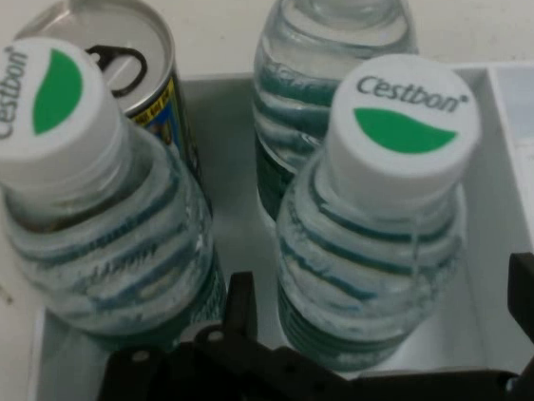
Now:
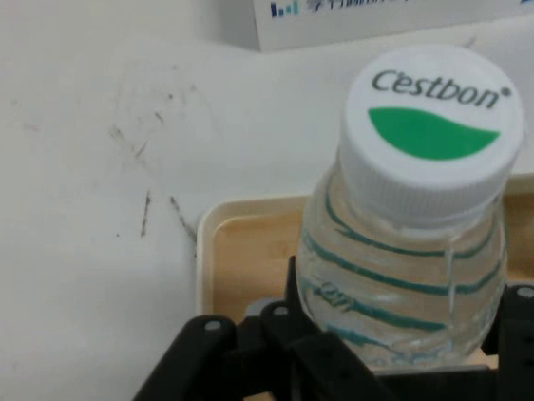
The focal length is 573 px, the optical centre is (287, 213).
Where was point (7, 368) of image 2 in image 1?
out of view
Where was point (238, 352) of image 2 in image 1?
moved
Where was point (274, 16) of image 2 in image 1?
out of view
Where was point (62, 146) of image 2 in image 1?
out of view
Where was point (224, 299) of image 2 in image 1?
out of view
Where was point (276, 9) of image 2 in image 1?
out of view
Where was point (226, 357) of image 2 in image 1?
moved
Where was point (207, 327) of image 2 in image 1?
on the gripper
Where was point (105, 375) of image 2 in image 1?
out of view
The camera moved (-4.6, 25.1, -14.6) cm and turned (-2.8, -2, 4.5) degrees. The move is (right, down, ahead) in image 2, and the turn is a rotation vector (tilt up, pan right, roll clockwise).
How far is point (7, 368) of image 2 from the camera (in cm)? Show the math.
In image 1: out of view, so can't triangulate
Depth ≈ 32.3 cm
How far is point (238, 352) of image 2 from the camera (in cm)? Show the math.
In image 1: it moved, so can't triangulate
Depth ≈ 13.4 cm
